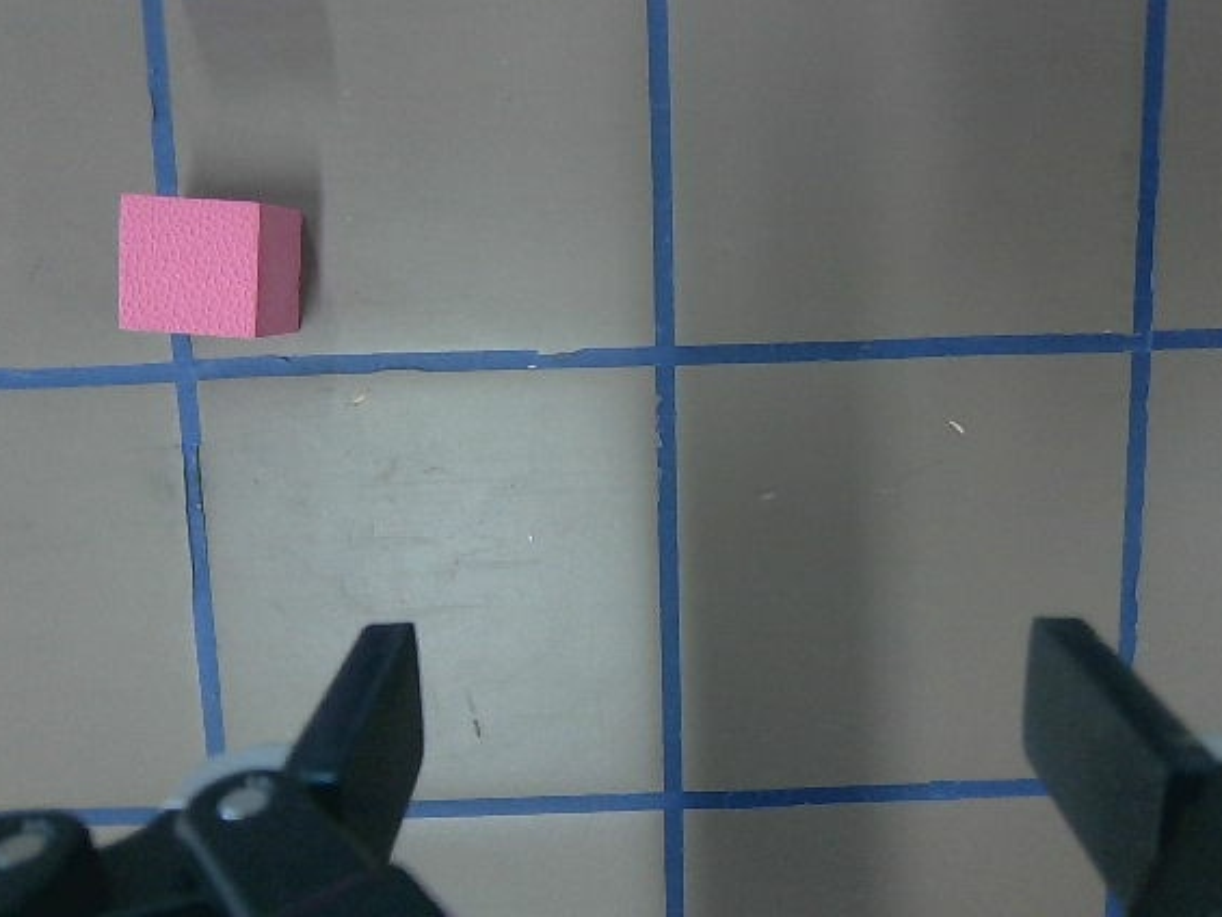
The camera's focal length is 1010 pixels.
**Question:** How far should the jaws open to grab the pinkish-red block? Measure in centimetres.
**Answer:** 7.8 cm.

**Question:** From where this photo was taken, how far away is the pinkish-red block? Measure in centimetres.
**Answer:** 43.9 cm.

